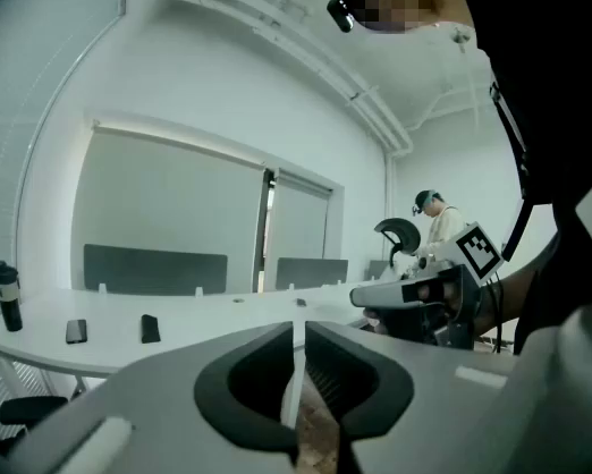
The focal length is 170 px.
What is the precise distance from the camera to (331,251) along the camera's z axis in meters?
1.81

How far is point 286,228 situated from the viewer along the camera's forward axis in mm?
1538

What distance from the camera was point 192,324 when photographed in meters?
0.57

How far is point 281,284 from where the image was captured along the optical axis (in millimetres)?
1219

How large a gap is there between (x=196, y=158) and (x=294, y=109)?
1.03 meters

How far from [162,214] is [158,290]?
466 mm

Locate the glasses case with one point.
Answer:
(151, 329)

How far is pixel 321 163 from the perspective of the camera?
1.63 meters

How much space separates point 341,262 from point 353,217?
0.65 meters

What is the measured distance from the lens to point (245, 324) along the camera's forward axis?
64.6 centimetres

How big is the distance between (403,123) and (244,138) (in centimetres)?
275.2

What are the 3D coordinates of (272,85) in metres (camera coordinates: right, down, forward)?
(-0.228, -1.415, 1.295)

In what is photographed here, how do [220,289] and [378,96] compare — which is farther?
[378,96]

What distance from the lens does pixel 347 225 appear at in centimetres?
184.8

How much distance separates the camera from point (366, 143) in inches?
90.54

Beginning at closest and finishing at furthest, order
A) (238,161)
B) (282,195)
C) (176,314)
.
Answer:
(176,314) < (238,161) < (282,195)

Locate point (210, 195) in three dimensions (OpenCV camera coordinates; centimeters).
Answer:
(-59.7, -29.0, 111.5)

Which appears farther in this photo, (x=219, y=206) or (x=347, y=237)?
(x=347, y=237)
